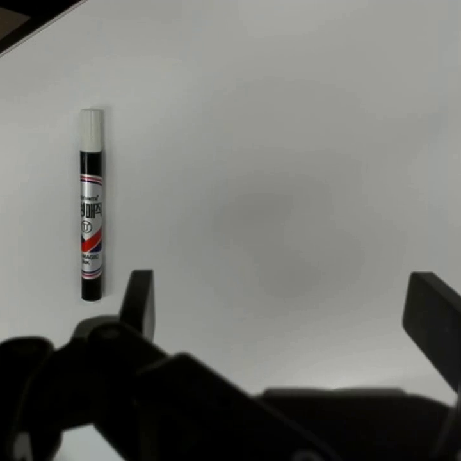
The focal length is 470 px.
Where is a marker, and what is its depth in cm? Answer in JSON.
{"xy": [91, 114], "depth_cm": 32.3}
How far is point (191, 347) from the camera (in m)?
0.391
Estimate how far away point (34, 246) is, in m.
0.370
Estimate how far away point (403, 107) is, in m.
0.320
